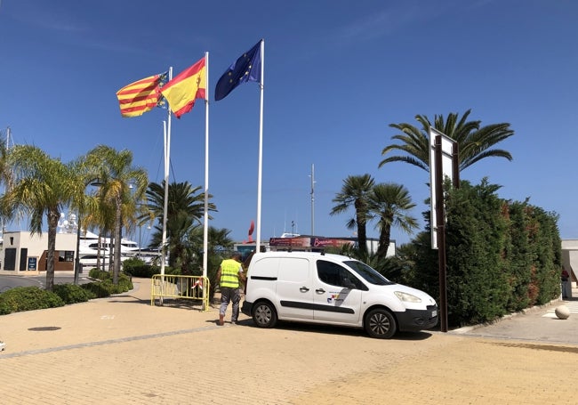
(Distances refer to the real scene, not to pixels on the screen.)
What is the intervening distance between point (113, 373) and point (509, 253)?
1199 centimetres

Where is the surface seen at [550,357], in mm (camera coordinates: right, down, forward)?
(4679, 2765, 8461)

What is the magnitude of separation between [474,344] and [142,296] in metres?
14.8

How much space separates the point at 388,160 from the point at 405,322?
15646mm

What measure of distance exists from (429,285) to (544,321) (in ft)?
14.6

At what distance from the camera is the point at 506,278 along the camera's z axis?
45.3ft

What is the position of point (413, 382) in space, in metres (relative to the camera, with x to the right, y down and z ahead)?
(1.71, 2.47, 6.51)

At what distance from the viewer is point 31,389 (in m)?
6.07

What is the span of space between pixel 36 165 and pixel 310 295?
1060 cm

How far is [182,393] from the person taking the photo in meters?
5.95

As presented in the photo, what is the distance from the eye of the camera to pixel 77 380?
652cm

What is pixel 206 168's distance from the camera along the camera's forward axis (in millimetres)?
15875

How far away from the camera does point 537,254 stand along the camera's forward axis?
60.0 feet

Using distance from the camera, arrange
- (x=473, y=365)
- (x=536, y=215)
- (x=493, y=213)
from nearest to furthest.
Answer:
(x=473, y=365) → (x=493, y=213) → (x=536, y=215)

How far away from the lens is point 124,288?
23078mm

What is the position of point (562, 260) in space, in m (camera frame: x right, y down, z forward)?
(14.41, 3.05, 24.95)

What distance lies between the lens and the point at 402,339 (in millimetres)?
10336

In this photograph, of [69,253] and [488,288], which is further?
[69,253]

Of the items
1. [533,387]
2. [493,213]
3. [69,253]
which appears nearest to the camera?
[533,387]

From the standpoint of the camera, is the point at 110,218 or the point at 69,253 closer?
the point at 110,218

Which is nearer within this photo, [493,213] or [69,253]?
[493,213]

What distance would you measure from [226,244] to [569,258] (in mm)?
18709

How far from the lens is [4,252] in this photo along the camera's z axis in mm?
48156
